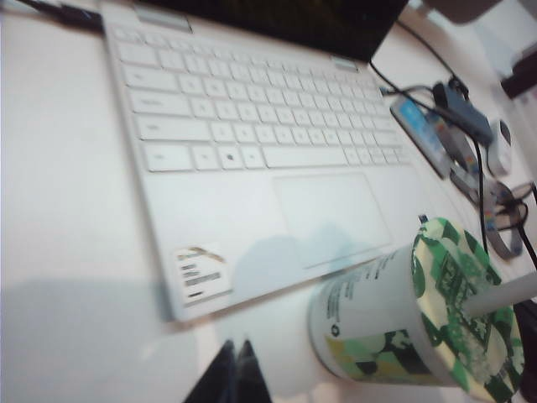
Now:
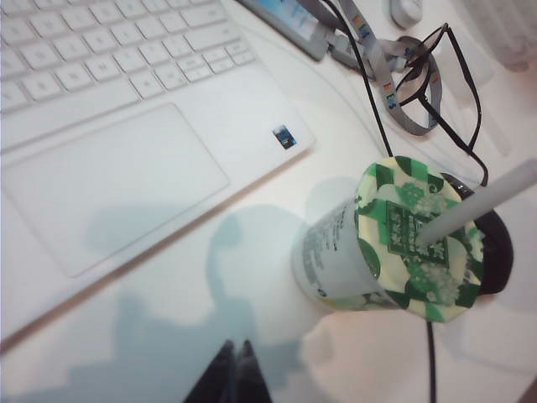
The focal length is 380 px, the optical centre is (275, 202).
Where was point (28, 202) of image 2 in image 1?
[287, 207]
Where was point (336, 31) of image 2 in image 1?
[455, 162]
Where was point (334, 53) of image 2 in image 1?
[453, 177]
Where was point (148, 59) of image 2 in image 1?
[353, 140]
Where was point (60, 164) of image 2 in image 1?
[305, 189]
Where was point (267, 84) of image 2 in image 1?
[415, 182]
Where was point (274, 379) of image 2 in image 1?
out of view
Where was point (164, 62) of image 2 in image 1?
[361, 146]
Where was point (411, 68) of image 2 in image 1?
[503, 206]
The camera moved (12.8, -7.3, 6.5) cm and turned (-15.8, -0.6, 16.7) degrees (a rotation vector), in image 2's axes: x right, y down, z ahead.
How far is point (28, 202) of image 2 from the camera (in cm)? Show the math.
Same point in image 1: (287, 207)
Lens distortion: small
With the camera's turn undone = (287, 207) rotated by (15.8, 0.6, -16.7) degrees = (277, 97)
Disparity in x = 277 − 28 = 249 px
Pixels from centre = 277 − 275 = 2 px
Depth = (focal length × move right − pixels from centre × move ahead) ÷ disparity = (380 × 12.8 − 2 × 6.5) ÷ 249 = (4864 − 13) ÷ 249 = 4851 ÷ 249 = 19.5 cm
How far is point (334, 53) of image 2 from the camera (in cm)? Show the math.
Same point in image 1: (453, 177)
Lens distortion: small
With the camera's turn undone = (453, 177) rotated by (15.8, 0.6, -16.7) degrees = (440, 11)
Disparity in x = 440 − 334 = 106 px
Pixels from centre = 440 − 275 = 165 px
Depth = (focal length × move right − pixels from centre × move ahead) ÷ disparity = (380 × 12.8 − 165 × 6.5) ÷ 106 = (4864 − 1072.5) ÷ 106 = 3791.5 ÷ 106 = 35.8 cm
